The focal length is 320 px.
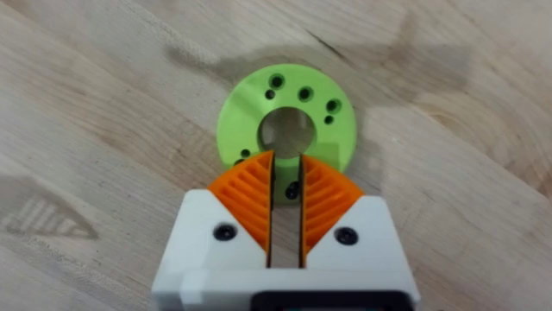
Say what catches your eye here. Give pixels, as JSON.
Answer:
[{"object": "green ring", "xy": [288, 128]}]

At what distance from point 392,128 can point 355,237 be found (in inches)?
4.96

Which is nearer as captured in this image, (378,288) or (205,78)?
(378,288)

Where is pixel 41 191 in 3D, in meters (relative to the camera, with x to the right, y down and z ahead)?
(-0.172, 0.029, 0.227)

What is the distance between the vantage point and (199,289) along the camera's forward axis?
0.097 meters

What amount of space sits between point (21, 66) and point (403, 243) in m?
0.296

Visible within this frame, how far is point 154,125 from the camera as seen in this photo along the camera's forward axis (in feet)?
0.720

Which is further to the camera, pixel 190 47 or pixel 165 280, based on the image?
pixel 190 47

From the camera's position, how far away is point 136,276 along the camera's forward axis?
0.787 ft

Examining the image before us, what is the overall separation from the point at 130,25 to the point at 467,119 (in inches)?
9.41

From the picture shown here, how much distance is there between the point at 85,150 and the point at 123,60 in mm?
69

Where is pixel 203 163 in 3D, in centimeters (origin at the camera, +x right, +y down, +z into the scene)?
(-5.5, 0.9, 22.5)

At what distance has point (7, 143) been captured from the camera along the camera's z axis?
221 mm

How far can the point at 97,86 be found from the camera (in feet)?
0.703

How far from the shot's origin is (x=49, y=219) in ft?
0.758

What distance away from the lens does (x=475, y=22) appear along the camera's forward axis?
0.211m

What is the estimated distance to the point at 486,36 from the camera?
21.2cm
